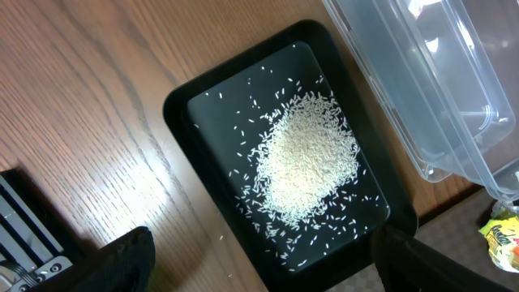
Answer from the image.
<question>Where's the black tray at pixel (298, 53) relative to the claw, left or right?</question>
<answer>Right</answer>
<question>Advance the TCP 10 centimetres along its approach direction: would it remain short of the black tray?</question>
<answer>Yep</answer>
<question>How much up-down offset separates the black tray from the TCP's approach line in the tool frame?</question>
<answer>Up 3.5 centimetres</answer>
